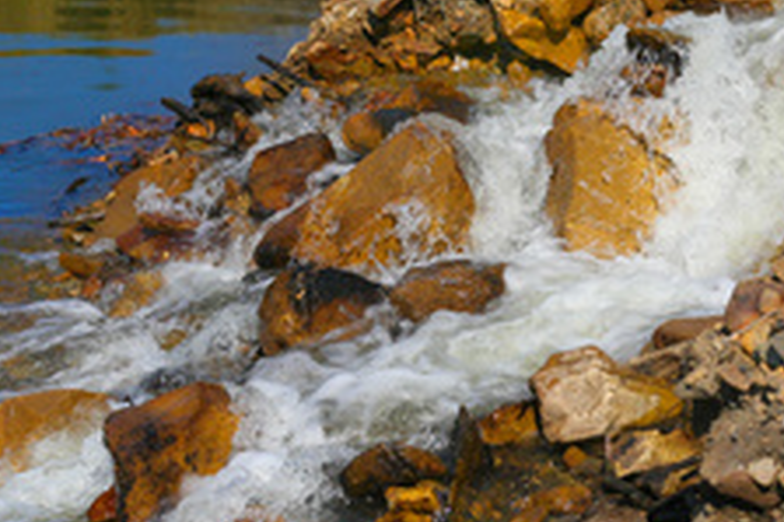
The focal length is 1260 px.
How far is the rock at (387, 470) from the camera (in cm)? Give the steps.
Edges: (341, 485), (440, 458)
Real size ~ 37.0 cm
Apparent size = sqrt((440 - 341)**2 + (485 - 458)**2) = 103 px
Depth = focal length * real size / apparent size = 1260 * 37.0 / 103 = 452.6 cm
